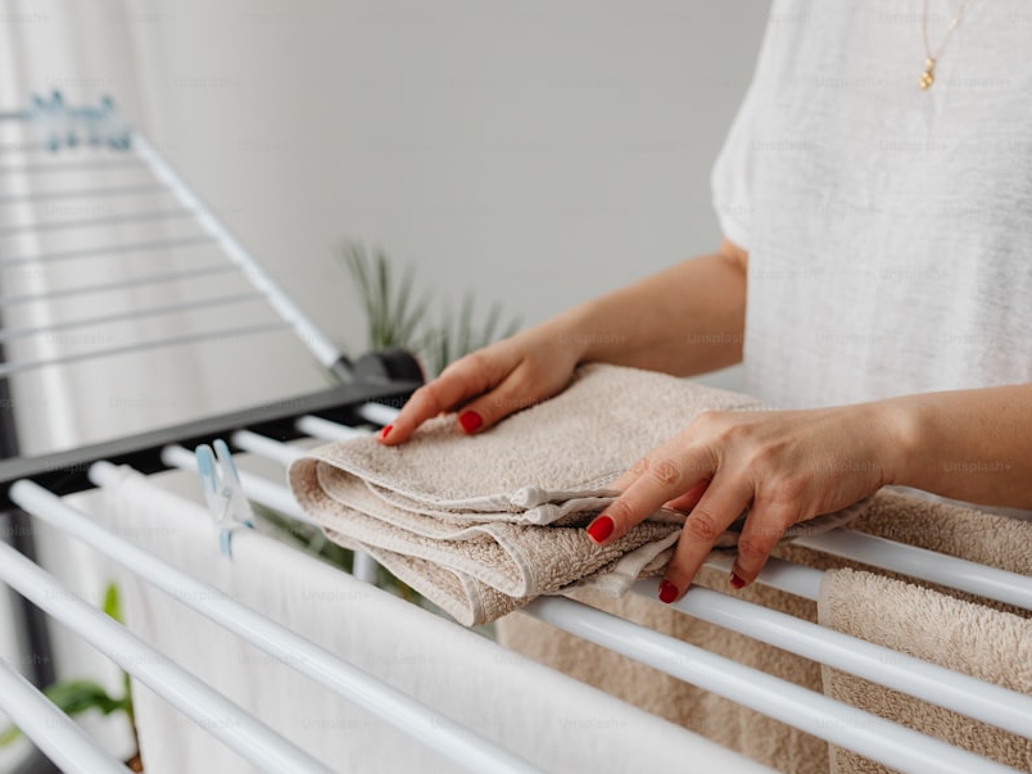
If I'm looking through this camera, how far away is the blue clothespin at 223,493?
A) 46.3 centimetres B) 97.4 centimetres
B)
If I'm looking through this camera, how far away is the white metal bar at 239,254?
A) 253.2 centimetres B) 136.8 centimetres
B)
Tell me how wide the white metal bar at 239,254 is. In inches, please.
0.6 inches
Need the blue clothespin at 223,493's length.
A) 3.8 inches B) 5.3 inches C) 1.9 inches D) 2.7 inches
D)
